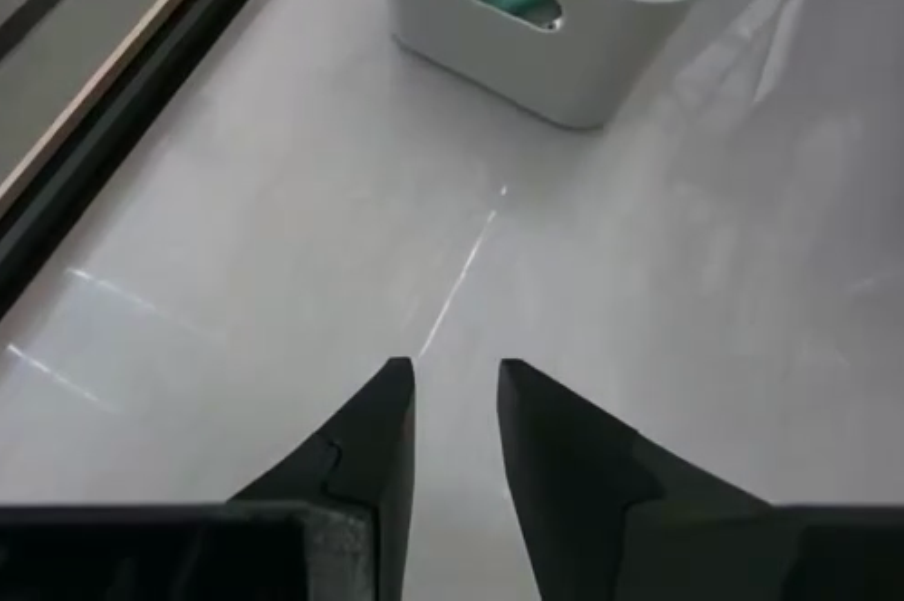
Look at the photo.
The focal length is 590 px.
[request] would 20 cm of forward travel leave the gripper short of the dark frame rail at 40,167
[reply] no
[request] alignment move for the dark frame rail at 40,167 in cm?
[reply] 16.5 cm to the left and 1.6 cm up should do it.
